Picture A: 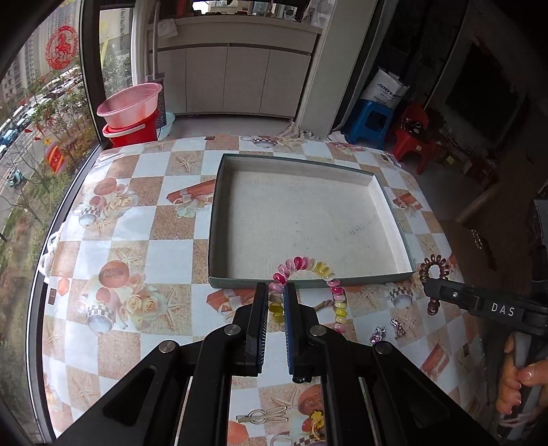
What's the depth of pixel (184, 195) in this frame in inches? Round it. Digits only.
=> 12
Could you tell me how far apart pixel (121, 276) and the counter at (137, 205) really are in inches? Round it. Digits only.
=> 5
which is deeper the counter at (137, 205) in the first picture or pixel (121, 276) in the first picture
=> counter at (137, 205) in the first picture
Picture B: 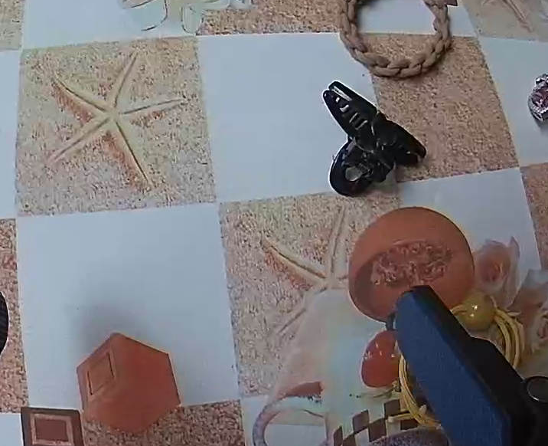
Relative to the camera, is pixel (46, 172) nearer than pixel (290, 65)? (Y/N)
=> Y
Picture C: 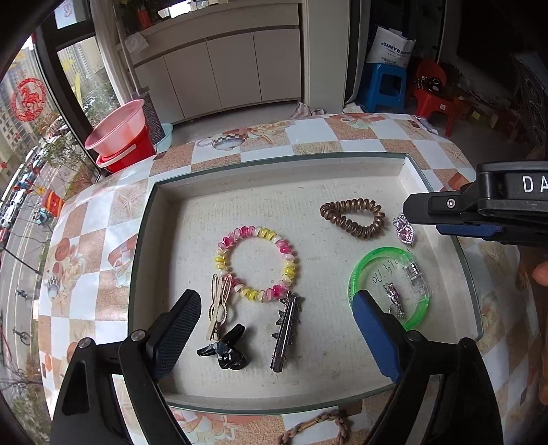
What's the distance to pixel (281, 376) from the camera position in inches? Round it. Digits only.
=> 5
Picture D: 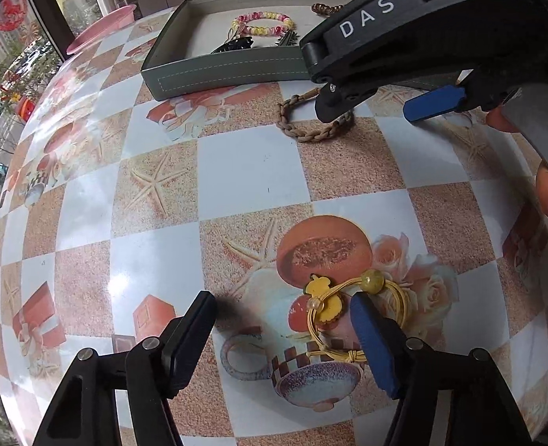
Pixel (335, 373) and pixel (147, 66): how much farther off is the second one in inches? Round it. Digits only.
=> 2
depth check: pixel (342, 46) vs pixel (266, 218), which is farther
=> pixel (266, 218)
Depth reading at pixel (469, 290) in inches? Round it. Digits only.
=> 5
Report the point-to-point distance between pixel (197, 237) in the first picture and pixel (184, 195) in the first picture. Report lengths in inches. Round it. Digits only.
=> 3
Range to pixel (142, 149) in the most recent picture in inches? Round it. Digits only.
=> 6
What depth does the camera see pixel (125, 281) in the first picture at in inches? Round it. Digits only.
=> 9
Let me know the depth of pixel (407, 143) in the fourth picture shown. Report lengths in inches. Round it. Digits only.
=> 6
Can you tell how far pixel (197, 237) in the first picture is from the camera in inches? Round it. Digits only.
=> 11
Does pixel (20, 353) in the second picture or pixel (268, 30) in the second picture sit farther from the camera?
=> pixel (268, 30) in the second picture
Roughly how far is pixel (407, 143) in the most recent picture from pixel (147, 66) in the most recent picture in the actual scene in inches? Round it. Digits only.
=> 8
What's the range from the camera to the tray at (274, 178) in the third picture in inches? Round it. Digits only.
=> 9
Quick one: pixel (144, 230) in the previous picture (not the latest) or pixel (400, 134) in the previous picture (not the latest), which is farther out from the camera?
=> pixel (400, 134) in the previous picture (not the latest)
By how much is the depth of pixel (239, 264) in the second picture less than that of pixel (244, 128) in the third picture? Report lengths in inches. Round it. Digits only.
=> 5
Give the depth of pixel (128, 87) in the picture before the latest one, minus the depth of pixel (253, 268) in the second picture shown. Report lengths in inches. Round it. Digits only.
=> 29
